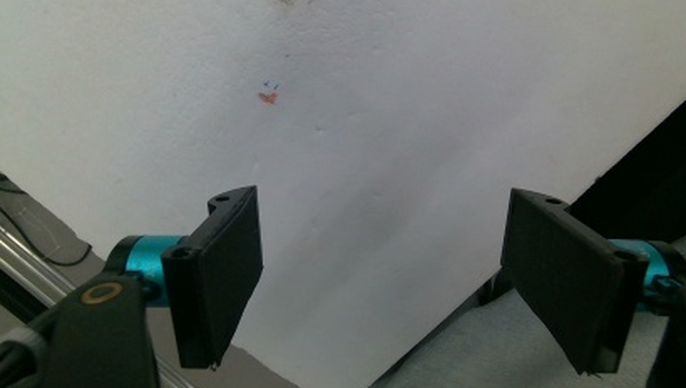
Prompt: Find the distance between the board at (268,96) and the camera.
Response: 0.170 m.

Prompt: From this vantage point, how far off is the spot at (256,17)?
Response: 0.163 m.

Prompt: Straight-line distance, the spot at (256,17) to the board at (268,96)?
Response: 0.035 m.

Prompt: What's the distance from my viewpoint to the spot at (265,99)?
Response: 0.170 m.

Prompt: Say which is nearer to the lens: the spot at (479,347) or the spot at (539,29).
Response: The spot at (539,29).

Prompt: what is distance of the spot at (547,24) to the camera
Response: 0.150 m.

Prompt: Is the spot at (101,251) less than 0.1 m away from where the picture was taken?
Response: No.

